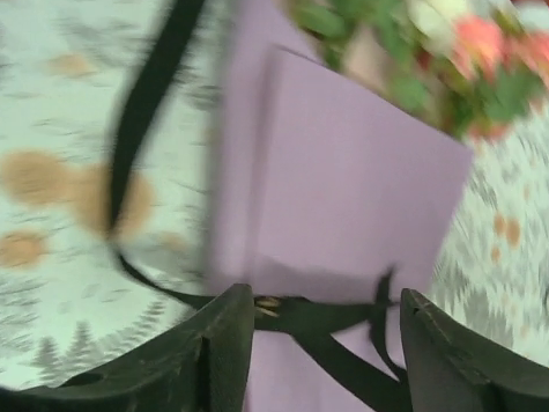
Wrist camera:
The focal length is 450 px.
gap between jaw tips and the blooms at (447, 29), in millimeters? Roughly 333mm.
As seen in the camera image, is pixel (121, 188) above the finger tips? Yep.
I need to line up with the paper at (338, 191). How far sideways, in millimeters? Right by 9mm.
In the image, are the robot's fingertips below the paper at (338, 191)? Yep.
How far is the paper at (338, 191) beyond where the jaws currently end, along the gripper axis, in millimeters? Roughly 167mm.
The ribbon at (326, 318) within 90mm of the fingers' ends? Nope.
